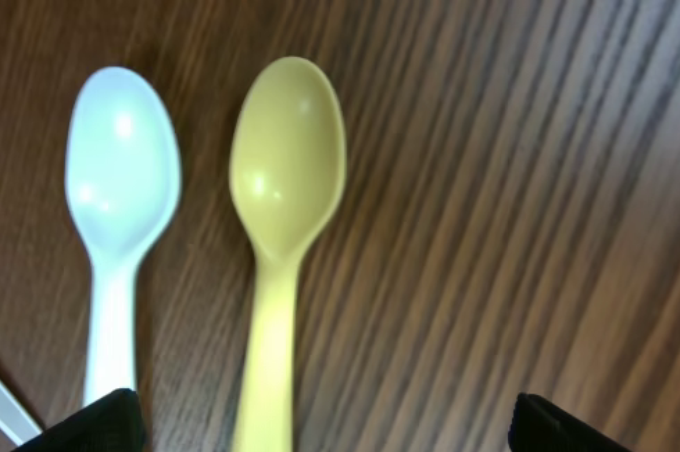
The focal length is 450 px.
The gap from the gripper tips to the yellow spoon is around 0.073 meters.
